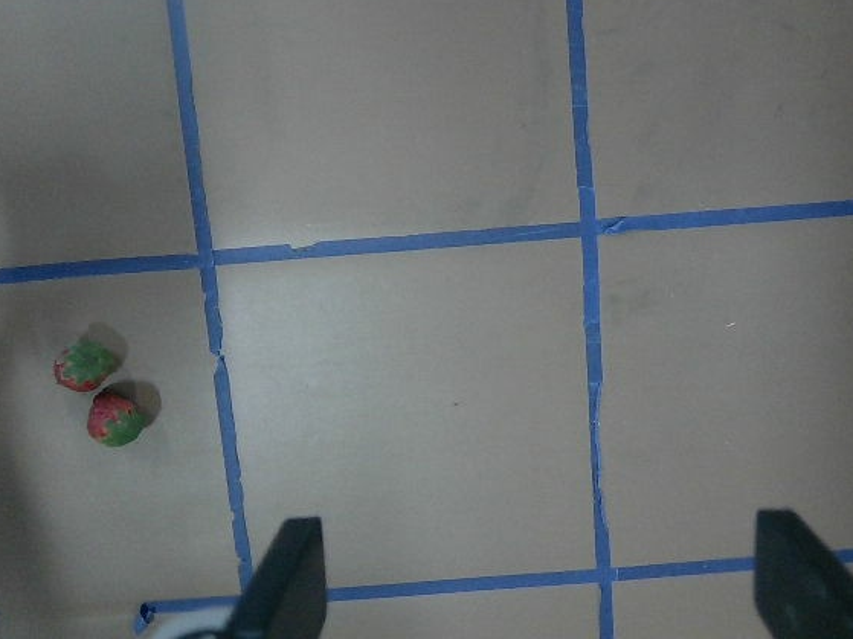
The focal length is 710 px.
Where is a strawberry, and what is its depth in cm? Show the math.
Location: (84, 363)
Endpoints: (65, 348), (100, 383)
Size in pixels = sqrt((100 - 65)^2 + (383 - 348)^2) = 49 px
Actual size ≈ 3.0 cm
Distance from the camera = focal length * actual size / size in pixels = 710 * 3.0 / 49 = 43.5 cm
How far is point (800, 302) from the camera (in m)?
0.459
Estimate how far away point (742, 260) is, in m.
0.455
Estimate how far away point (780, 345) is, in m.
0.463
